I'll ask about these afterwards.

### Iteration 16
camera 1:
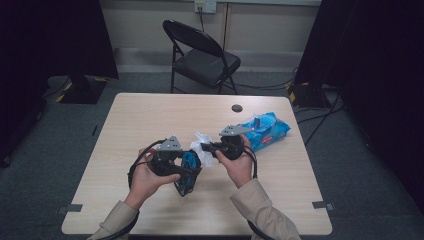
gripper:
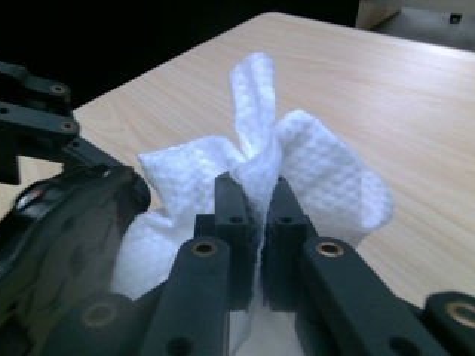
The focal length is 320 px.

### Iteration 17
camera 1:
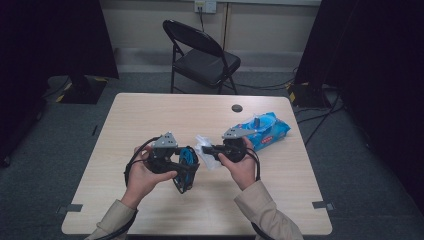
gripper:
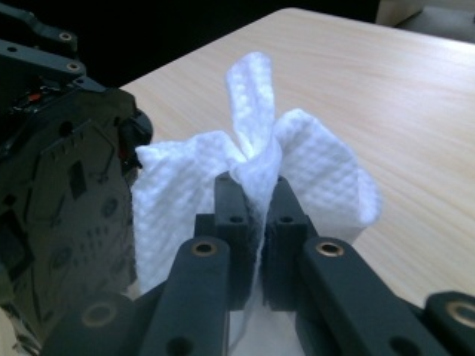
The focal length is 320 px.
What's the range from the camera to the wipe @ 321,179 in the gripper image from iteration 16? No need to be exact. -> 0.10 metres
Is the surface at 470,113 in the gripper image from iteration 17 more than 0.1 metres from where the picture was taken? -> Yep

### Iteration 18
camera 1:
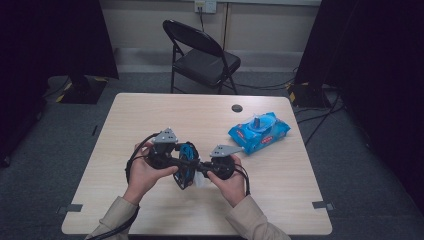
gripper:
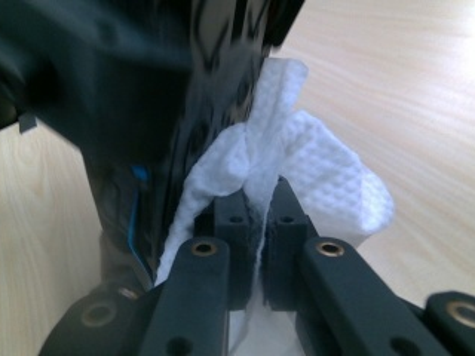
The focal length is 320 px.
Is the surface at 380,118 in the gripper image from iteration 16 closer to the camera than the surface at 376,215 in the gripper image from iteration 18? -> Nope
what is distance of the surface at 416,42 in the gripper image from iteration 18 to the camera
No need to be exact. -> 0.33 metres
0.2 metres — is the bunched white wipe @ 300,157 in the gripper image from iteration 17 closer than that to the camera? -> Yep
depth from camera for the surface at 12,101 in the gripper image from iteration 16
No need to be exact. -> 0.13 metres
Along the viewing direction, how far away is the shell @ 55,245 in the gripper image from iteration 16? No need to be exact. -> 0.09 metres
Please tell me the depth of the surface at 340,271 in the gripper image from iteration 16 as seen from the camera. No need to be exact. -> 0.06 metres
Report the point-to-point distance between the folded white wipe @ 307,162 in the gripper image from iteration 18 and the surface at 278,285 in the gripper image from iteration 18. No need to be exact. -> 0.04 metres
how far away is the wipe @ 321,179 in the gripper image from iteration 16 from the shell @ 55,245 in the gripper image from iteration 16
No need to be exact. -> 0.08 metres
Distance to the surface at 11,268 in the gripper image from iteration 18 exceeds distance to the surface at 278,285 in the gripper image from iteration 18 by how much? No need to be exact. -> 0.15 metres
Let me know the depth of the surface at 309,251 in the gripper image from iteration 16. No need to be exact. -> 0.07 metres
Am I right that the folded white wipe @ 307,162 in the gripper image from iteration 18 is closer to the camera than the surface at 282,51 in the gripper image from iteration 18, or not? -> Yep
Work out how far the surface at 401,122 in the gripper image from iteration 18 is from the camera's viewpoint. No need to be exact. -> 0.25 metres
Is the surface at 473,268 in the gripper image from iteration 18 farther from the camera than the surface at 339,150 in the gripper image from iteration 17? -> Yep
